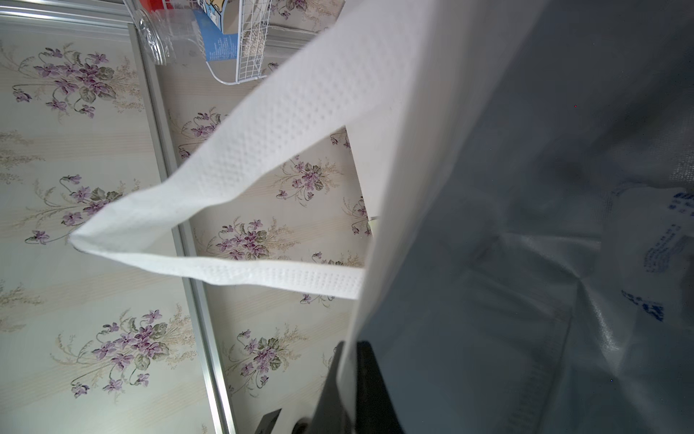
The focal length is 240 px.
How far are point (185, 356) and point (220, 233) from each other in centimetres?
21.8

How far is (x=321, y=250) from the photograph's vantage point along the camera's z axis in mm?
594

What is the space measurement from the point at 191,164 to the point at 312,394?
0.60 meters

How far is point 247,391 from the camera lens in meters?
0.48

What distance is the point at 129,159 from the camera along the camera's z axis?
0.45m

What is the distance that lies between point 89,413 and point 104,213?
50.9 centimetres

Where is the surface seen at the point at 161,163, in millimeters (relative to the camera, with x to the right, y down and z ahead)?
(-343, -89, 443)

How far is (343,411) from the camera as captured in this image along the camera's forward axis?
0.06 m

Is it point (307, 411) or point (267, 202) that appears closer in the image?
point (307, 411)

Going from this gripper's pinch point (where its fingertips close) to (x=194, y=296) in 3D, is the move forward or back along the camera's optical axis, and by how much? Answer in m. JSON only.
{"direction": "forward", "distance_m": 0.346}

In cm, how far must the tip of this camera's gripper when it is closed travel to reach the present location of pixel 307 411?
9.3

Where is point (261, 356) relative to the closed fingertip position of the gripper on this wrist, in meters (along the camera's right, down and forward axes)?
(-0.184, 0.221, 0.409)

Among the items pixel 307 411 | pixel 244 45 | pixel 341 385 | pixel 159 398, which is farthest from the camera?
pixel 159 398

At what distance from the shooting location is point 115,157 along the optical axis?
17.34 inches

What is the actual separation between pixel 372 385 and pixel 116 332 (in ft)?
1.77

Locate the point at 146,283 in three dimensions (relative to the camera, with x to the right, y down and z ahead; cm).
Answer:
(-36.5, 11.4, 43.5)

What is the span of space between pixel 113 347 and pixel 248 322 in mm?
209

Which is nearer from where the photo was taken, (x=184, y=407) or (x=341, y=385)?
(x=341, y=385)

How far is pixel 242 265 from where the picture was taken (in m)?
0.11

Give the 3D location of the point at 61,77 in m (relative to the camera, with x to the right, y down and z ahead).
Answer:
(-0.499, -0.223, 0.421)

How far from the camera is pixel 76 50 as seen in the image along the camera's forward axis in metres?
0.43

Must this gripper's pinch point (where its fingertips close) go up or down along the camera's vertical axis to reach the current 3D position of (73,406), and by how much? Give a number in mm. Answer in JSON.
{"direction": "down", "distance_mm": 223}

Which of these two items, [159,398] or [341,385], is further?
[159,398]

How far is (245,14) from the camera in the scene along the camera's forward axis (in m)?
0.32

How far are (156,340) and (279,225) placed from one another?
290mm

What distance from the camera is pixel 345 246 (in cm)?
62.1

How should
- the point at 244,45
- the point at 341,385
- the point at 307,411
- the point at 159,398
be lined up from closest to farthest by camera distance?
1. the point at 341,385
2. the point at 307,411
3. the point at 244,45
4. the point at 159,398
